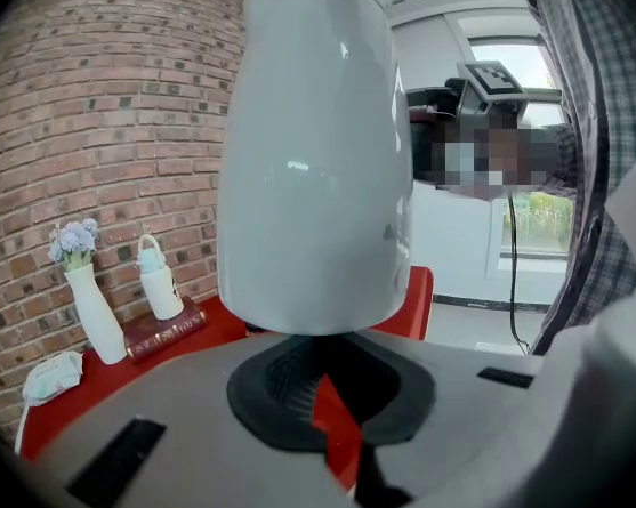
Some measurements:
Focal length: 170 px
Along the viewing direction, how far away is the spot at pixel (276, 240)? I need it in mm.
75 mm.
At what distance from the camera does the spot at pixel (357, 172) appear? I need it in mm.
69 mm.
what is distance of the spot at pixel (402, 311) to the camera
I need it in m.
0.398 m.
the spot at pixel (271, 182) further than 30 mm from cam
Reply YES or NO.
YES.
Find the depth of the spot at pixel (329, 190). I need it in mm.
69 mm.
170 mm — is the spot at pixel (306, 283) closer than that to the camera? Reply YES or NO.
YES.
